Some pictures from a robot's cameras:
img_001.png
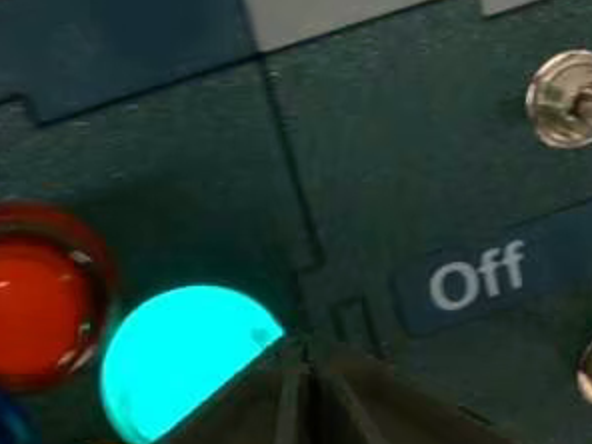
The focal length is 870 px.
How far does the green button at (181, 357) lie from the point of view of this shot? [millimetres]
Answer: About 147 millimetres.
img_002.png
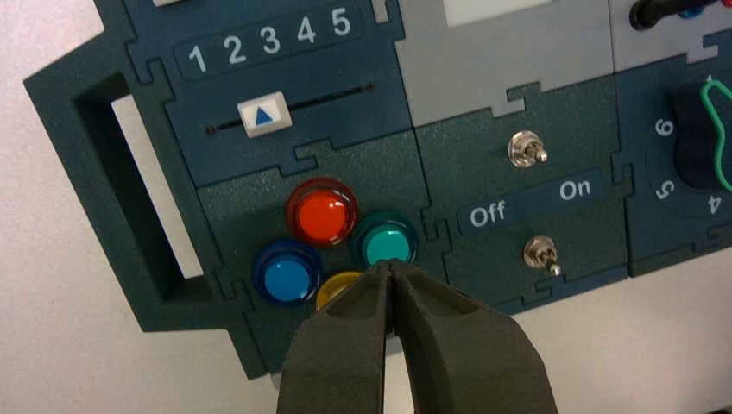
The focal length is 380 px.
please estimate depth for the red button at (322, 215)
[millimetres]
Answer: About 162 millimetres.
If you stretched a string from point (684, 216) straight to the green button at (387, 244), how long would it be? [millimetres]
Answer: About 161 millimetres.
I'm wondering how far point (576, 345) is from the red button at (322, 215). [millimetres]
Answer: About 274 millimetres.
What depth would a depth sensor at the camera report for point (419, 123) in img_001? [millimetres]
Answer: About 147 millimetres.
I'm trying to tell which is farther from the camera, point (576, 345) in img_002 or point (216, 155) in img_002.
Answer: Point (576, 345) in img_002.
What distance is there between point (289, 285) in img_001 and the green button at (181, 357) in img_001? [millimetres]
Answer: About 22 millimetres.
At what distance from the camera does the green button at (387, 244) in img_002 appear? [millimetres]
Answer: About 170 millimetres.
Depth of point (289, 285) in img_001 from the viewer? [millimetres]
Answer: About 151 millimetres.
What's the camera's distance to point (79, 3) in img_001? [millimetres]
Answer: About 131 millimetres.
